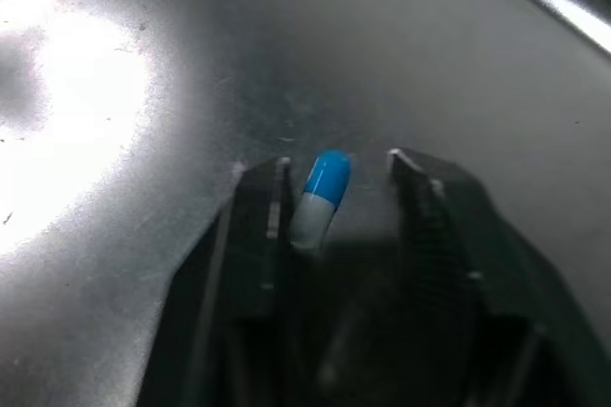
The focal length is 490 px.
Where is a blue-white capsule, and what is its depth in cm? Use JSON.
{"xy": [327, 180], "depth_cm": 10.0}
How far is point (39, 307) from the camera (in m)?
0.099
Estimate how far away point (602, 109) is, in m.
0.107
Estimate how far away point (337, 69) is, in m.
0.117
